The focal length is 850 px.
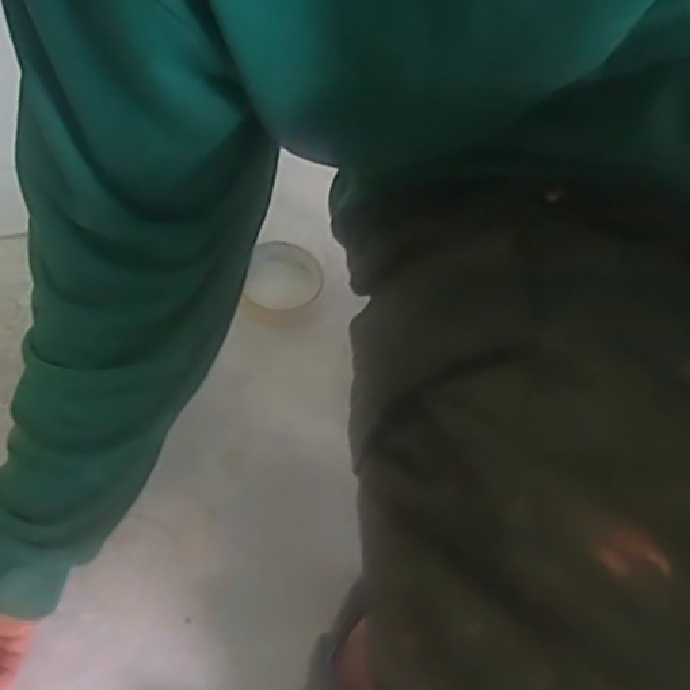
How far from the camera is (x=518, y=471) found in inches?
11.43

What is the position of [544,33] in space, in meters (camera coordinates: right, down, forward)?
(0.058, -0.095, 0.269)

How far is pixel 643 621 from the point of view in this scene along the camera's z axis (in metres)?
0.25

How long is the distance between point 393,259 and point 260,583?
0.37m

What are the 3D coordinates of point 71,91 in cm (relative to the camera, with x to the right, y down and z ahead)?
(-10.6, -9.9, 31.3)

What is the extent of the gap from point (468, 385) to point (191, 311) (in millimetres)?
163

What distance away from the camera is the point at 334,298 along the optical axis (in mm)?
795

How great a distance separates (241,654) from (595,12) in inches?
20.51

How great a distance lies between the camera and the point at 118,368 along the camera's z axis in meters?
0.43

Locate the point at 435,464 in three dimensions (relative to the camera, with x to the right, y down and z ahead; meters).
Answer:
(0.029, 0.040, 0.309)

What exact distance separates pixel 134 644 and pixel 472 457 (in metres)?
0.42

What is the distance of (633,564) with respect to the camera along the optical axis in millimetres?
255

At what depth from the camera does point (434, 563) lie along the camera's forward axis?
0.29m

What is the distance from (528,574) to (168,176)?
0.673ft

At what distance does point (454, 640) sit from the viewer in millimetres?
276

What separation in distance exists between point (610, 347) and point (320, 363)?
1.545ft

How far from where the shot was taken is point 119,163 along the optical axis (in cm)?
34.6

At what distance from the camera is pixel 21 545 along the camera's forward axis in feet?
1.63
